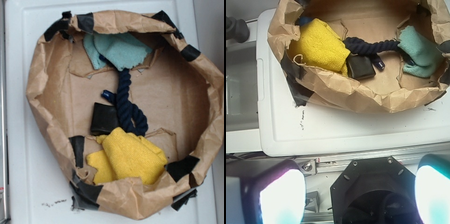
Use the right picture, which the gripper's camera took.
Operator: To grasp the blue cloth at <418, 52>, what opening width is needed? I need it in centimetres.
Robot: 7.9
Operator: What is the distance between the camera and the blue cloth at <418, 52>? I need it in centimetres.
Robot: 26.0
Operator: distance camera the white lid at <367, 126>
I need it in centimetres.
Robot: 27.4
